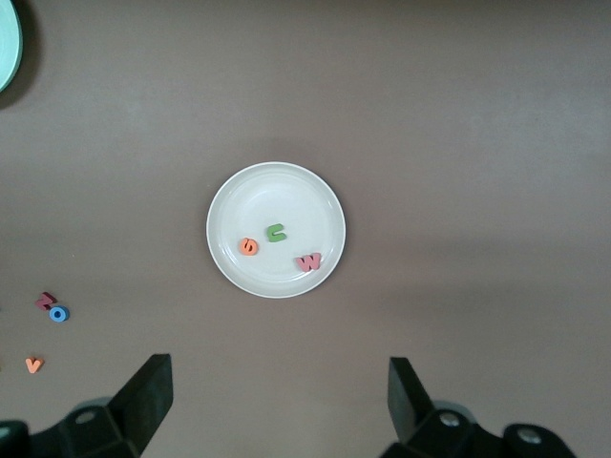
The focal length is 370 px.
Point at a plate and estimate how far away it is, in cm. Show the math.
Location: (268, 195)
Edges: (206, 230), (345, 230)
Size in the image = 345 - 206 = 139 px
True size ≈ 19.8 cm
Distance from the camera = focal length × true size / size in the image = 370 × 19.8 / 139 = 52.7 cm
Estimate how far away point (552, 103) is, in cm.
51.7
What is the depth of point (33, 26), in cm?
50.8
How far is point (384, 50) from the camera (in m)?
0.508
